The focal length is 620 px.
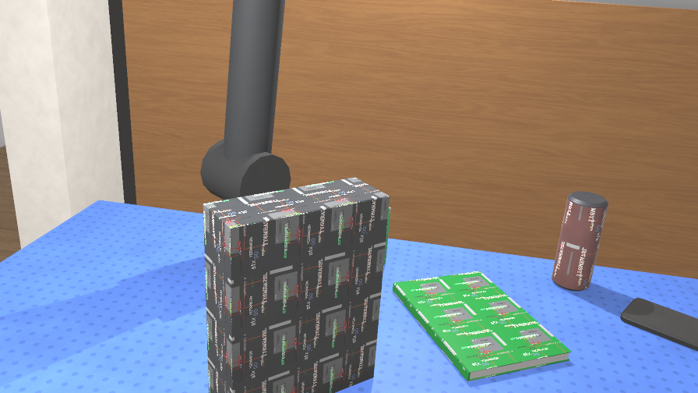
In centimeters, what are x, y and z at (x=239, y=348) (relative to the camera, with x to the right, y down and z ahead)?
(-9.7, 13.5, 54.6)

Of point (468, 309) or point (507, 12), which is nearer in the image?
point (468, 309)

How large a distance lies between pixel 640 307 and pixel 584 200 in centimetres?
16.0

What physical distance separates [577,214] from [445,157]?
11.96 inches

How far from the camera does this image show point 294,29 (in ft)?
3.457

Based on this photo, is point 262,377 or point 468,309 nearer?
point 262,377

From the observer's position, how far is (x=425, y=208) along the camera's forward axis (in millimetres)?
1124

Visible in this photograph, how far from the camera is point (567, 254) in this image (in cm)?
85.5

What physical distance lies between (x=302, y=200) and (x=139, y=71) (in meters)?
0.706

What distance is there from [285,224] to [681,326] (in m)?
0.560

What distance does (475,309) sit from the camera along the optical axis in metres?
0.785

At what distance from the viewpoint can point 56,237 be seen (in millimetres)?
931

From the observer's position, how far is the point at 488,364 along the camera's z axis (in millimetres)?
678

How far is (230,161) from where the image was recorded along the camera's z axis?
801 millimetres

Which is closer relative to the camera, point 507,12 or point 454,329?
point 454,329

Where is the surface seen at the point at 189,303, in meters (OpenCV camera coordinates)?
(-0.202, 0.136, 0.781)

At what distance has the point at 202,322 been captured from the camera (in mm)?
744
